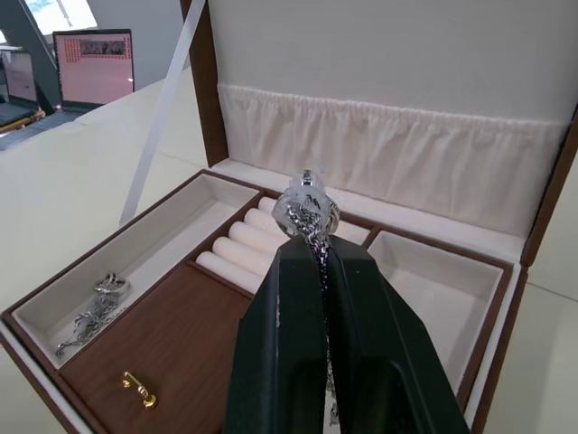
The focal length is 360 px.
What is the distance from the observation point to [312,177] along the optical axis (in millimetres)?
115

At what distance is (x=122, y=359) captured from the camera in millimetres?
153

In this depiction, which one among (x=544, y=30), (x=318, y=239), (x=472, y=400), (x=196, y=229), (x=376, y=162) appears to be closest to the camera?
(x=318, y=239)

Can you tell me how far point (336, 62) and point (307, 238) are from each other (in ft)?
0.468

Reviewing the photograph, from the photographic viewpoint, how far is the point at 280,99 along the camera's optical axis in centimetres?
23.0

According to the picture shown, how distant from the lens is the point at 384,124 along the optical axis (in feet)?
0.638

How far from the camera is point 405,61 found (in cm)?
17.7

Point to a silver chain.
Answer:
(309,209)

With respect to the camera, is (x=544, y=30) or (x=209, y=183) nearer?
(x=544, y=30)

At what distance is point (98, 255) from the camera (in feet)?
0.716

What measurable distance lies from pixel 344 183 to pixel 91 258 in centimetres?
16.4

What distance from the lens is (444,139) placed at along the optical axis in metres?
0.179

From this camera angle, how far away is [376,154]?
0.204 meters

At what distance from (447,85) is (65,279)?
0.235 m

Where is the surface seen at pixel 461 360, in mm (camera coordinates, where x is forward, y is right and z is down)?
(143, 71, 58)

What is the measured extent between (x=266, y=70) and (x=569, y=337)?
0.772 feet

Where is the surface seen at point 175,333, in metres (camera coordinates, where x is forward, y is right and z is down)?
(0.159, -0.051, 0.052)

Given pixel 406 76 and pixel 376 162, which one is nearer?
pixel 406 76
